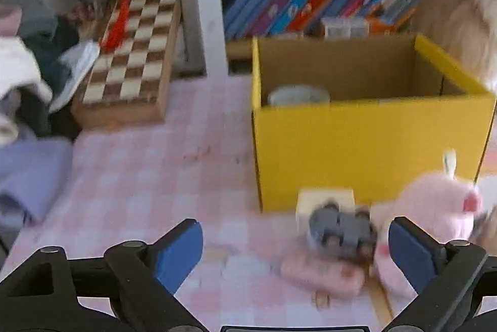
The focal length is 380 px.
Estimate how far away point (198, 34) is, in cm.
71.3
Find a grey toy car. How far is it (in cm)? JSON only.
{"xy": [341, 235], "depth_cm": 29.0}
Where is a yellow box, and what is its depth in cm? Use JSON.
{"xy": [406, 105], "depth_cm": 32.4}
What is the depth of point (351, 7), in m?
0.735
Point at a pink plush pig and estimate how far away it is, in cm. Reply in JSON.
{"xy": [440, 203], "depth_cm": 28.2}
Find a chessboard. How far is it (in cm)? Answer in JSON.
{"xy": [125, 86], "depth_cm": 52.0}
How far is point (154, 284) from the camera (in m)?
0.075
